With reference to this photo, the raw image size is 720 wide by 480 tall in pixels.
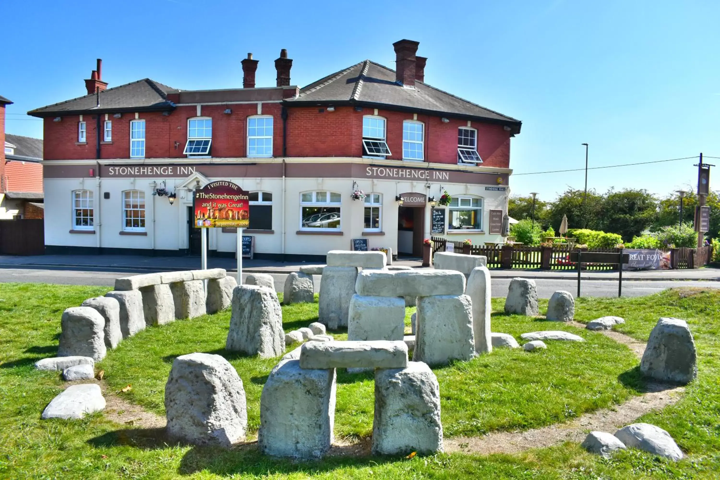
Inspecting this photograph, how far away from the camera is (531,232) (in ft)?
87.2

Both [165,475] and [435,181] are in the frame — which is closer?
[165,475]

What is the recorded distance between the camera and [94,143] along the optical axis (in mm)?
24344

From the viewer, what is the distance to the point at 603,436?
456 centimetres

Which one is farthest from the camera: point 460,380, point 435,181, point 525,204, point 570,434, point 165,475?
point 525,204

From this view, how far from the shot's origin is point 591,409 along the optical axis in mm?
5562

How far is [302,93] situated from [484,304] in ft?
55.3

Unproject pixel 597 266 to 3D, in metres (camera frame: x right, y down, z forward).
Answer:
(9.33, 1.03, 20.61)

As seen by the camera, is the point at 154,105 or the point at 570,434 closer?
the point at 570,434

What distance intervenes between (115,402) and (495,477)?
159 inches

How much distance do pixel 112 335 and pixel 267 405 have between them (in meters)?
4.21

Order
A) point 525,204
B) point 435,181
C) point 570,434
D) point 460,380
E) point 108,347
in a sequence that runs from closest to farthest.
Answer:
point 570,434, point 460,380, point 108,347, point 435,181, point 525,204

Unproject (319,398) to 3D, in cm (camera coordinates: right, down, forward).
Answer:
(-33, 132, 435)

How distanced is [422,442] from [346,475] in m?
0.76

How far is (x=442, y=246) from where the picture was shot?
21609 millimetres

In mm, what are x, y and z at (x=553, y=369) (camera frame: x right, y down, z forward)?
(2437, 1638, 6609)

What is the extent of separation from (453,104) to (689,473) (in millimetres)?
22020

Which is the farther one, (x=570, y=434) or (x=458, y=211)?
(x=458, y=211)

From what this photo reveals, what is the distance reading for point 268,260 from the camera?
2212 centimetres

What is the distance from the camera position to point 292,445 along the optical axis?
4.38m

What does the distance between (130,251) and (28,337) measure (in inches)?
656

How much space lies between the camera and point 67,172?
2469 centimetres

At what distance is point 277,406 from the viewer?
172 inches
